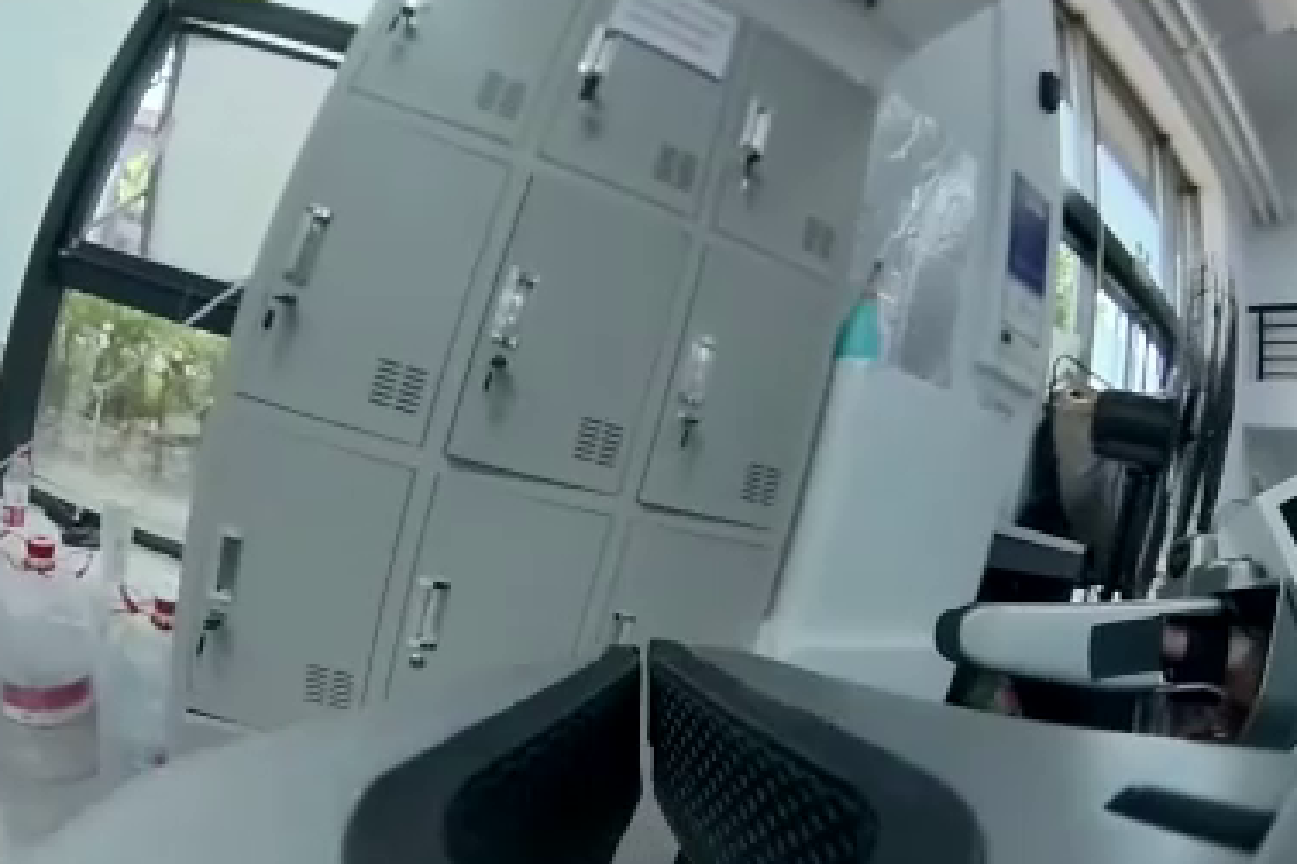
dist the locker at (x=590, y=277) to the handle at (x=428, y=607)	52.8 centimetres
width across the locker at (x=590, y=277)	25.1 centimetres
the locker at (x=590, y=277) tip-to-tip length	42.8 centimetres
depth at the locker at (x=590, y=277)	74.6 centimetres
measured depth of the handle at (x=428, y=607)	67.6 centimetres
